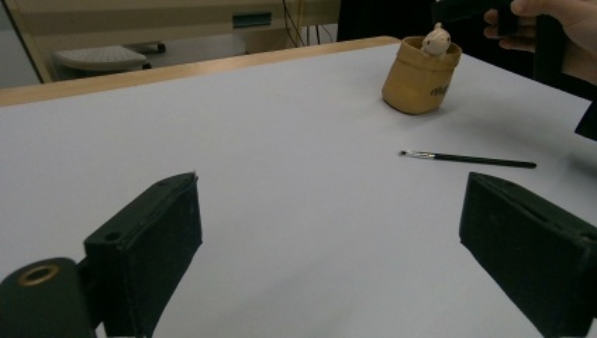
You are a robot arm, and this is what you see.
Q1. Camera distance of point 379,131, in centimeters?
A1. 35.3

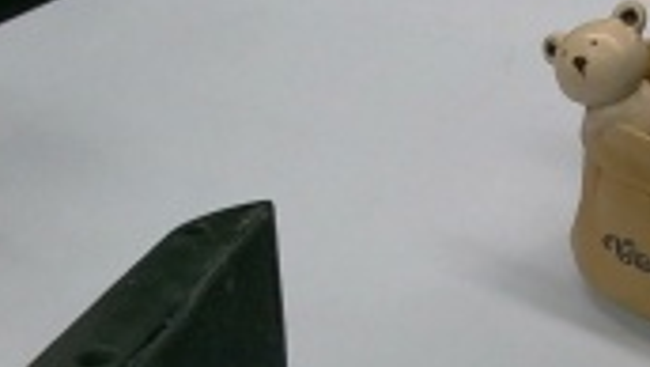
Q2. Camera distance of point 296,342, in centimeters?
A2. 30.2

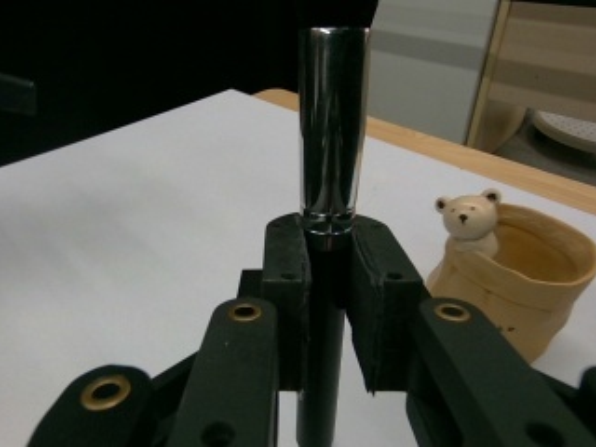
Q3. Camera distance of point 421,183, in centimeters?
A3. 42.9

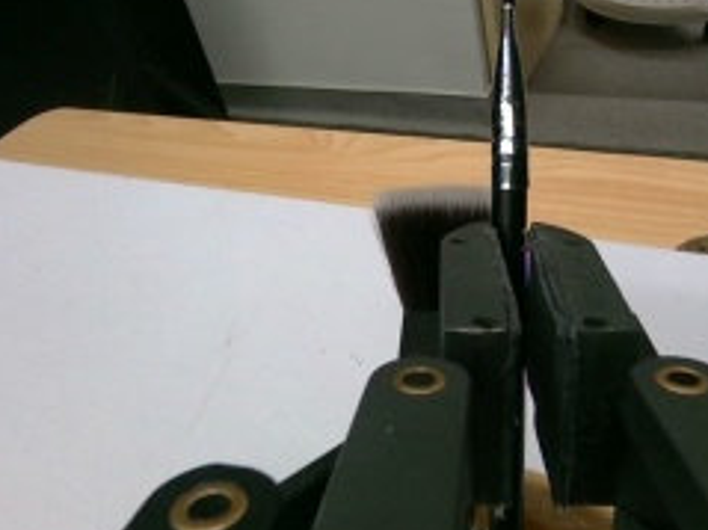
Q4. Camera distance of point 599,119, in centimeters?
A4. 141.0

